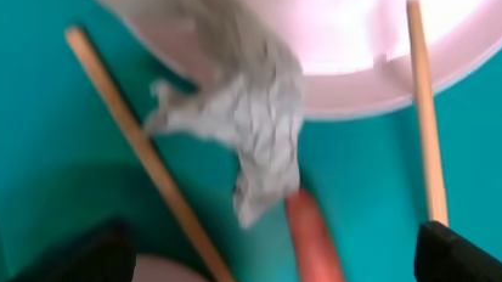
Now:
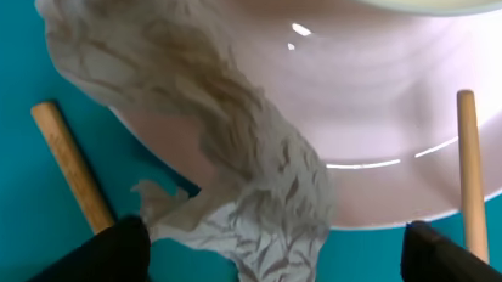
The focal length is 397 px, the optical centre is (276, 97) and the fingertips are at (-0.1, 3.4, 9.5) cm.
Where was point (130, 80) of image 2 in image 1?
out of view
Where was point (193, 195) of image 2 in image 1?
[198, 90]
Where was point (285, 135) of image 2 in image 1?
[264, 36]
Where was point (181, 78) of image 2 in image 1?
out of view
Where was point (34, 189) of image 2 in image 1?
[72, 99]
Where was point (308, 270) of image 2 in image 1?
[290, 146]
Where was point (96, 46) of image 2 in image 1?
out of view
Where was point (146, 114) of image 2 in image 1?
[155, 19]
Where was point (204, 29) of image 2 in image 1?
out of view
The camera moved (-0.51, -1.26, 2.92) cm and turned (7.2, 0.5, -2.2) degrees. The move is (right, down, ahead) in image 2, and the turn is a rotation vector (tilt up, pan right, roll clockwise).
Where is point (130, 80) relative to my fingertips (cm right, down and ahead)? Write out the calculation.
Same point in image 1: out of view, so can't triangulate
Depth: about 8.3 cm
Right of the camera = (x - centre x) * depth / focal length = (130 - 276) * 8.3 / 397 = -3.1 cm
Down from the camera = (y - centre y) * depth / focal length = (80 - 97) * 8.3 / 397 = -0.4 cm
From the fingertips = (right, down, depth) - fingertips = (-3.1, -0.4, 8.3) - (-0.1, 3.4, 9.5) = (-3.0, -3.8, -1.2) cm
Would the fingertips close on that exact spot? no
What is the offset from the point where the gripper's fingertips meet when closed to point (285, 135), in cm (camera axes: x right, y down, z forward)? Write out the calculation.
Same point in image 1: (264, 36)
Lens distortion: small
With the camera's turn undone = (264, 36) rotated by (-7.2, -0.5, 2.2) degrees = (262, 86)
Disparity in y = 86 - 135 = -49 px
Pixels from centre = 86 - 97 = -11 px
Depth = (focal length * move down - pixels from centre * move ahead) / disparity = (397 * (-1.26) - (-11) * 2.92) / (-49) = (-500.22 - (-32.12)) / (-49) = -468.1 / (-49) = 9.6 cm
Right of the camera = (x - centre x) * depth / focal length = (285 - 276) * 9.6 / 397 = 0.2 cm
Down from the camera = (y - centre y) * depth / focal length = (135 - 97) * 9.6 / 397 = 0.9 cm
From the fingertips = (right, down, depth) - fingertips = (0.2, 0.9, 9.6) - (-0.1, 3.4, 9.5) = (0.3, -2.5, 0.1) cm
Would the fingertips close on that exact spot? no
